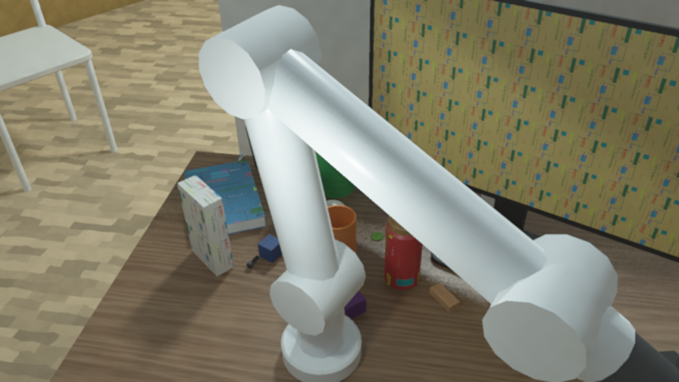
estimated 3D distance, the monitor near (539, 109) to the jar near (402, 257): 324 mm
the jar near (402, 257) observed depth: 1014 mm
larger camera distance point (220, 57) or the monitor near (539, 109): The monitor near (539, 109)
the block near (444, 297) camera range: 1037 mm
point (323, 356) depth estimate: 914 mm
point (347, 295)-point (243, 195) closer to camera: Point (347, 295)
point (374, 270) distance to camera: 1108 mm
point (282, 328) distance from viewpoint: 1006 mm
